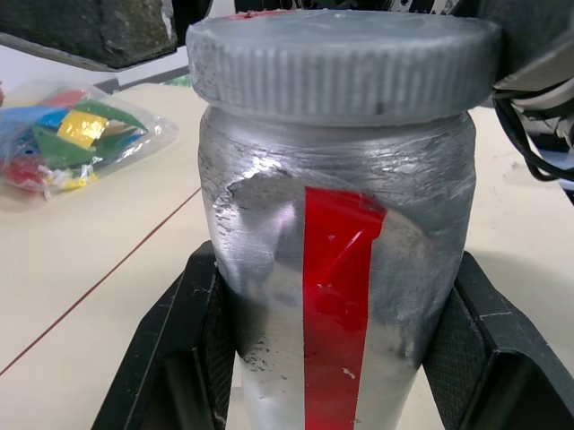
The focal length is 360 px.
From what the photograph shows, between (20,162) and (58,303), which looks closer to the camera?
(58,303)

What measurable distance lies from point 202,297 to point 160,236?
0.753 feet

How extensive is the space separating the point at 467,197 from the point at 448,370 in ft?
0.113

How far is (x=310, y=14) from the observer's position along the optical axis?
0.217ft

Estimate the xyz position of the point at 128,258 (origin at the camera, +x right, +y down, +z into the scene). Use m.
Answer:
(-0.116, 0.033, 0.259)

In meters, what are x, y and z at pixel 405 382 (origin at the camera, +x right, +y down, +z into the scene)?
(0.026, 0.037, 0.077)

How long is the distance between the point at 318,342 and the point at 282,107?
4.2 cm

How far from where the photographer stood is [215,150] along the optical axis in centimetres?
6.0

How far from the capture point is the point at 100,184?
36.3 centimetres

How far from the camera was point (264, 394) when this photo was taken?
8.0 cm

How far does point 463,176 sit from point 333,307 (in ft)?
0.102

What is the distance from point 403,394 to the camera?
8.0cm

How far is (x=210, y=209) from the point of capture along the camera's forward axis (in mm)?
65

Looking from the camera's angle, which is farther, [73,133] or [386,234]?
[73,133]

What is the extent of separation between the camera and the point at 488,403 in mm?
60

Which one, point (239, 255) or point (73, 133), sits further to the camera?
point (73, 133)

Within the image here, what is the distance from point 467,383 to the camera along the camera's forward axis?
0.203 feet

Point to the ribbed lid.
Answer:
(345,63)
